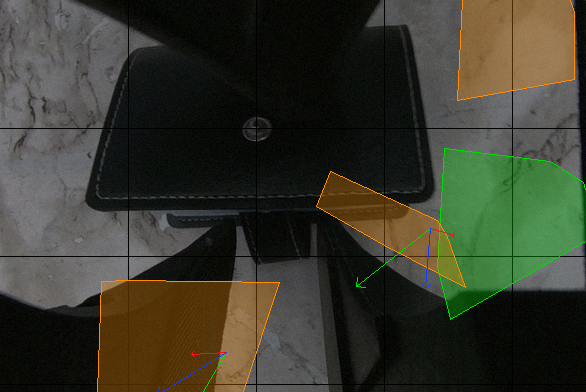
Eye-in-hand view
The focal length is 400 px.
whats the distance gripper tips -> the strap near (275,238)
0.5 cm

